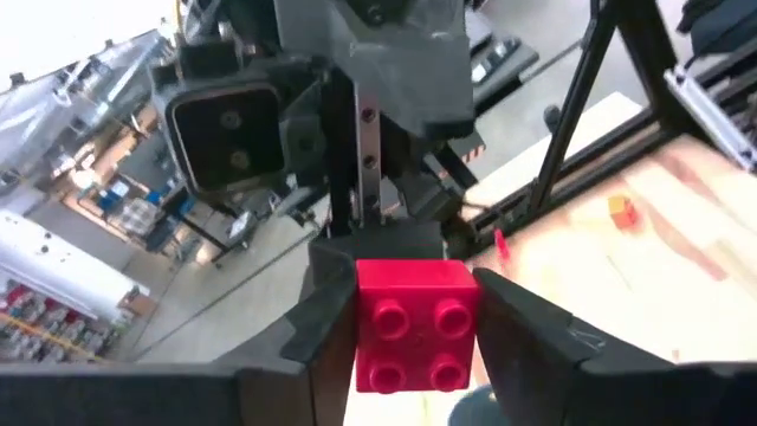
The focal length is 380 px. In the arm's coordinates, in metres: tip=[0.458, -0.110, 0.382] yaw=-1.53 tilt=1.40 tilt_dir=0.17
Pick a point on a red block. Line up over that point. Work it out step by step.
Red block: at (413, 326)
Going straight down, the gripper lands at: (417, 283)
Offset right in the image ≈ -0.001 m
Offset up in the image ≈ -0.017 m
Image right, in the arm's axes = (cos(yaw), sin(yaw)) = (cos(-1.53), sin(-1.53)) = (0.041, -0.999)
Image up, in the arm's axes = (-sin(yaw), cos(yaw)) = (0.999, 0.041)
Move = offset right · image right + offset up · image up = -0.001 · (0.041, -0.999) + (-0.017) · (0.999, 0.041) = (-0.017, 0.000) m
Goal = tip + move = (0.458, -0.110) + (-0.017, 0.000) = (0.441, -0.110) m
Length of the move = √((-0.017)² + 0.000²) = 0.017 m
Already lined up (within 0.02 m)? 0.017 < 0.02, so yes
